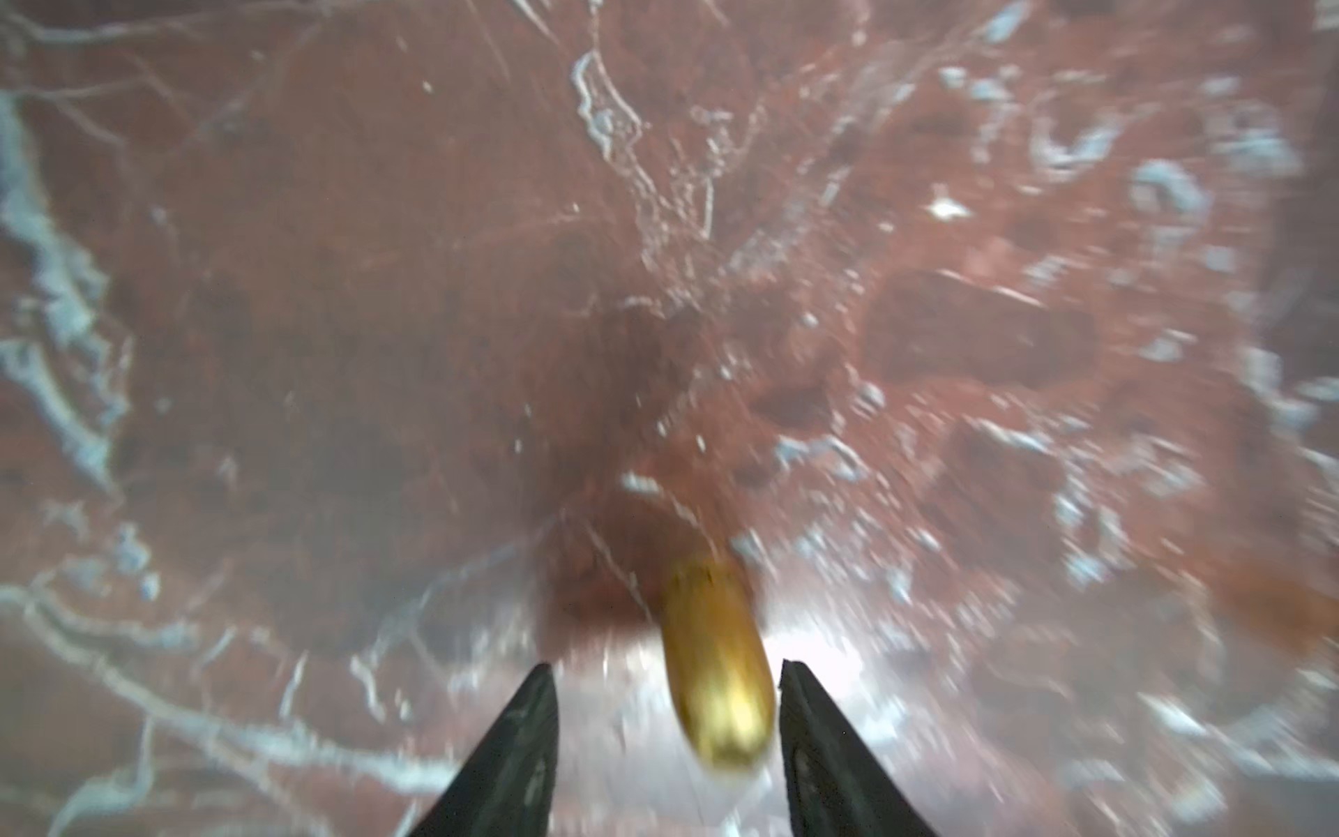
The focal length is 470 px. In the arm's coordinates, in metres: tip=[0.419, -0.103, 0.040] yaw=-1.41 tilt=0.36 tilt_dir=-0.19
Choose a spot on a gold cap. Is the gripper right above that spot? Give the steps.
Gold cap: at (713, 665)
Spot straight below the gripper: (662, 646)
Error right in the picture ≈ 0.005 m
Error up in the picture ≈ 0.015 m, ignoring height (the point only appears below the landing spot because of the viewpoint)
Picture right, in the arm's axes = (cos(yaw), sin(yaw)) = (cos(-1.41), sin(-1.41)) = (0.160, -0.987)
Picture up, in the arm's axes = (-sin(yaw), cos(yaw)) = (0.987, 0.160)
Move = error right × picture right + error up × picture up = 0.005 × (0.160, -0.987) + 0.015 × (0.987, 0.160) = (0.016, -0.003) m
Target = tip + move = (0.419, -0.103) + (0.016, -0.003) = (0.435, -0.106) m
Length of the move = √(0.016² + (-0.003)²) = 0.016 m
Lined up (within 0.02 m)? 0.016 < 0.02, so yes
